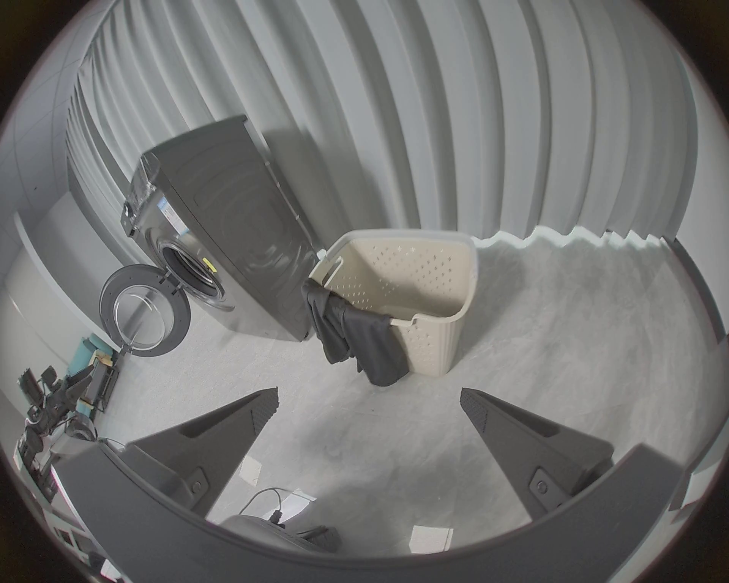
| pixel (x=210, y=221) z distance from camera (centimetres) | 44.3 |
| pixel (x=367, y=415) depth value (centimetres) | 54.7 |
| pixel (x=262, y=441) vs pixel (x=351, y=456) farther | pixel (x=262, y=441) |
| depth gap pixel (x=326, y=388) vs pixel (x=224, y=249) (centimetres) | 16.0 |
